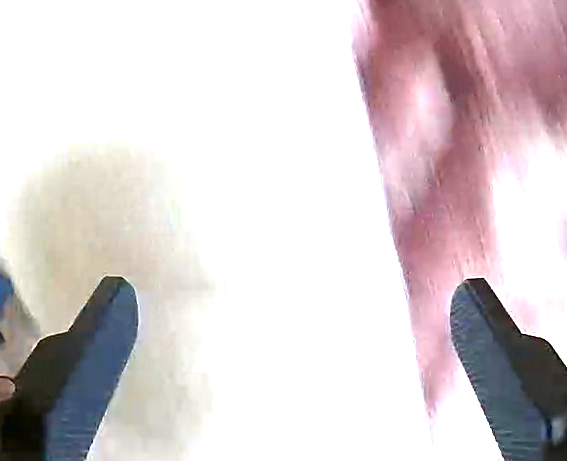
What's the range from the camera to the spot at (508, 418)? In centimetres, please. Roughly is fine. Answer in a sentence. The range from the camera to the spot at (508, 418) is 9cm.
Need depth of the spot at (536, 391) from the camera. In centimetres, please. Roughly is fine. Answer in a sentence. As far as I can tell, the spot at (536, 391) is 8cm from the camera.
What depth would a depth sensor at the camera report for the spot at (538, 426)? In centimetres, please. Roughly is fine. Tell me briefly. The depth of the spot at (538, 426) is 7cm.
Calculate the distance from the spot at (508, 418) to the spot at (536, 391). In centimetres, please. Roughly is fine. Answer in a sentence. The actual distance between the spot at (508, 418) and the spot at (536, 391) is close to 1cm.
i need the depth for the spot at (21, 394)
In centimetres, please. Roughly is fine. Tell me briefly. The scene depth at the spot at (21, 394) is 8cm.
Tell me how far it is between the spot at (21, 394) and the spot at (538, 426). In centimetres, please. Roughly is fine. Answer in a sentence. The estimated distance from the spot at (538, 426) to the spot at (21, 394) is 9cm.
